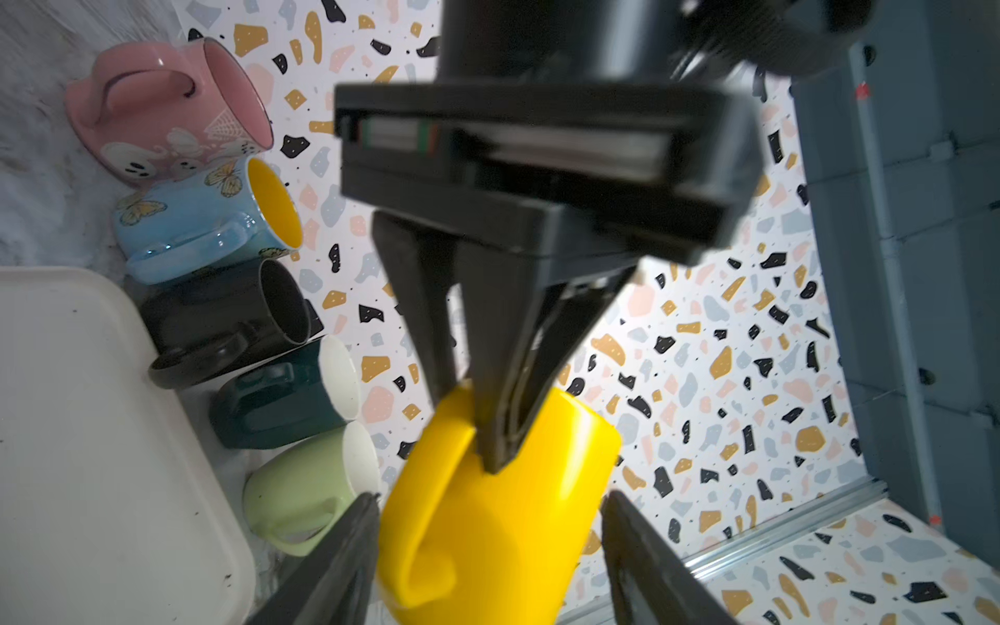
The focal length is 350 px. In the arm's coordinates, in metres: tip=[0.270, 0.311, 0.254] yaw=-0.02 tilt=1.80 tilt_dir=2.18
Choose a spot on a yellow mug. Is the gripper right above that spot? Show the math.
Yellow mug: pixel (480, 537)
Spot straight below the gripper: (417, 543)
Offset right in the picture: about 0.014 m
Offset up in the picture: about 0.024 m
Picture right, in the arm's axes = (cos(yaw), sin(yaw)) = (cos(-0.02), sin(-0.02)) = (1.000, -0.020)
Picture up, in the arm's axes = (-sin(yaw), cos(yaw)) = (0.020, 1.000)
Move = offset right * picture right + offset up * picture up = 0.014 * (1.000, -0.020) + 0.024 * (0.020, 1.000) = (0.014, 0.024) m
Goal = tip + move = (0.270, 0.311) + (0.014, 0.024) = (0.284, 0.335) m
Distance to move = sqrt(0.014^2 + 0.024^2) = 0.028 m
Lined up (within 0.02 m)? 0.028 >= 0.02, so no
